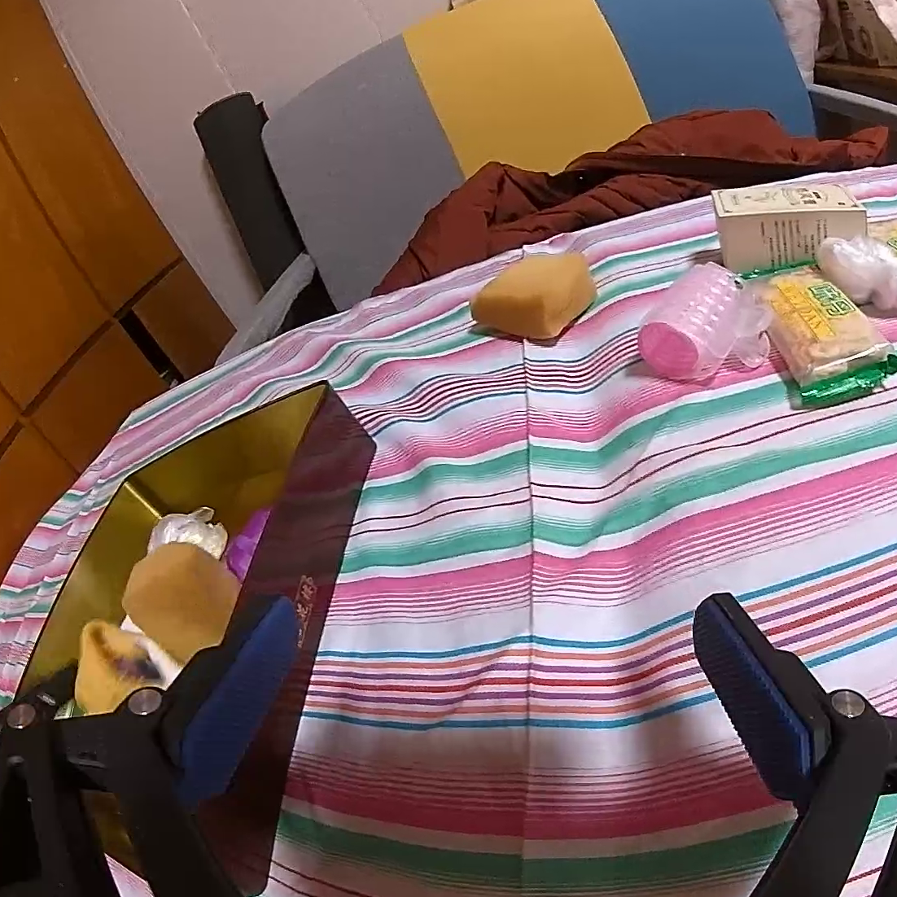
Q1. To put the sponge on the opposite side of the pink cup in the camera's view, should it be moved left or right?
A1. right

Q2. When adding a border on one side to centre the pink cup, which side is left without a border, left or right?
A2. left

